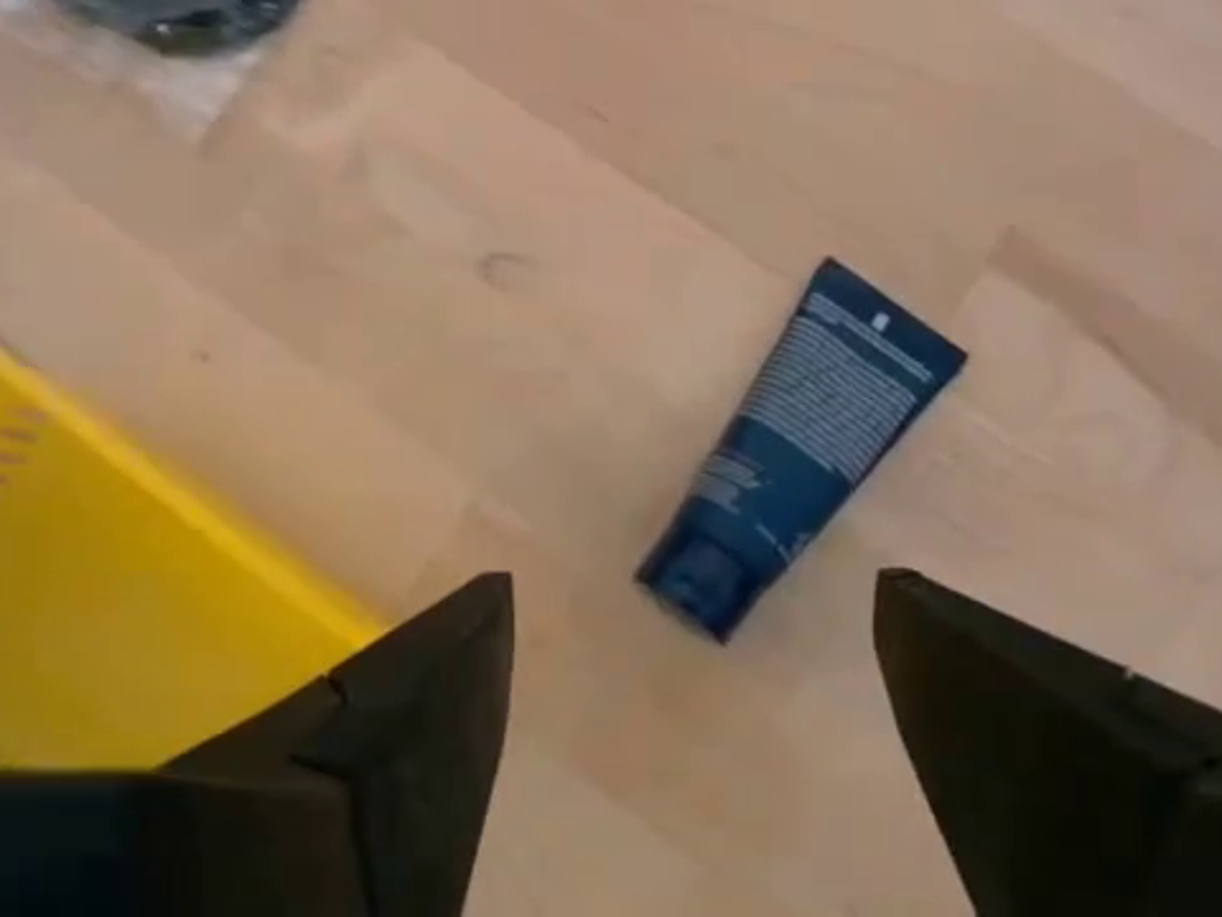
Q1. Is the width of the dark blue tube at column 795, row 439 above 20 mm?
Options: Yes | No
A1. Yes

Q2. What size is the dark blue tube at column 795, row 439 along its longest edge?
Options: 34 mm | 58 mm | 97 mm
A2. 97 mm

